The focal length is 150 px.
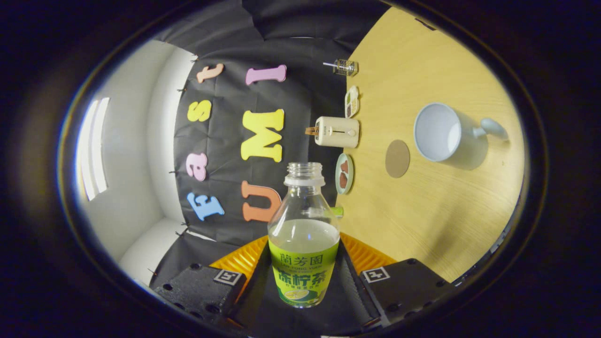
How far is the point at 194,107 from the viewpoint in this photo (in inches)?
32.72

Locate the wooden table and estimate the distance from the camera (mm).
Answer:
[422, 225], 203 mm

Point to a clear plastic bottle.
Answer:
(304, 244)

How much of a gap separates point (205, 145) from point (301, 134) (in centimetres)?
69.1

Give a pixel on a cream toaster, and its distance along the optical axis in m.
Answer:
(336,132), 0.550 m

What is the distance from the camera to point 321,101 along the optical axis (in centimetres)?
80.3

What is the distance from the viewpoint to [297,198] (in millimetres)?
105

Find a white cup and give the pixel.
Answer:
(443,134)

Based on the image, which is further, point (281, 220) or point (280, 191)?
point (280, 191)

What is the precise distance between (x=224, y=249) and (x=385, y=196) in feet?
3.583

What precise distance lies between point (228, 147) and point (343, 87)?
0.857 meters

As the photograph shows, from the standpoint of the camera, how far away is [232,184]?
94.1cm

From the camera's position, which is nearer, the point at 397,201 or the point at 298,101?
the point at 397,201

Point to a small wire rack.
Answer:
(344, 66)

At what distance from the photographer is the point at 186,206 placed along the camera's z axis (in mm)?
997

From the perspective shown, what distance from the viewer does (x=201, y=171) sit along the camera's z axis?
0.929 m

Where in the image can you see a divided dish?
(351, 101)

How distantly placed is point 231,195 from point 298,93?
879mm

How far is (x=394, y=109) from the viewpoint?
35.5cm

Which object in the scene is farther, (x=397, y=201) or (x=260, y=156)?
(x=260, y=156)

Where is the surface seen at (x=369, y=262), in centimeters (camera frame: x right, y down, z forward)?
(4.3, 6.9, 7.6)

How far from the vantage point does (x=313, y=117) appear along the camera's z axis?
0.827m

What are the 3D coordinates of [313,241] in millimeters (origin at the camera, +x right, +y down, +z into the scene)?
(6, 54, 92)
